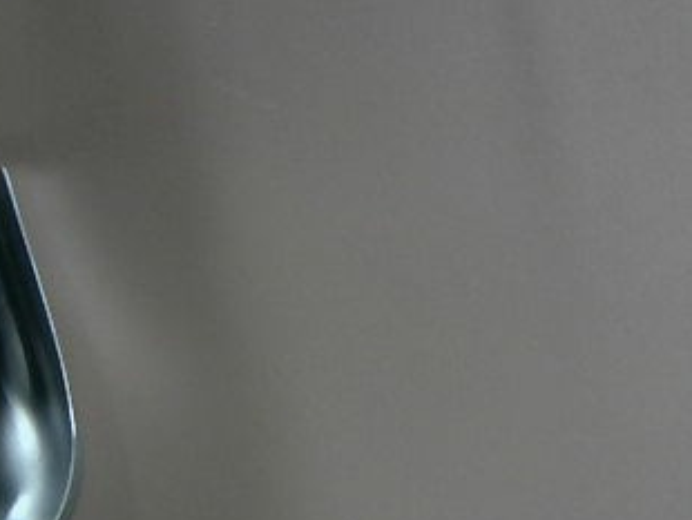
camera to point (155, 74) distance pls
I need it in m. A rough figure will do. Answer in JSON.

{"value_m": 0.35}

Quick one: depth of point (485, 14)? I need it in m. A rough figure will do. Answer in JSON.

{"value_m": 0.34}

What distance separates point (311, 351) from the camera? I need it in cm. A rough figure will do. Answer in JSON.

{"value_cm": 35}

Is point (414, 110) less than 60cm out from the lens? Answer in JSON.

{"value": true}

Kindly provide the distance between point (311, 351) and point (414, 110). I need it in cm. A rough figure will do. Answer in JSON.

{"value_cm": 9}

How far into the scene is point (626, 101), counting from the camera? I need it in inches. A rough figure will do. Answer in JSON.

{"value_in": 13}

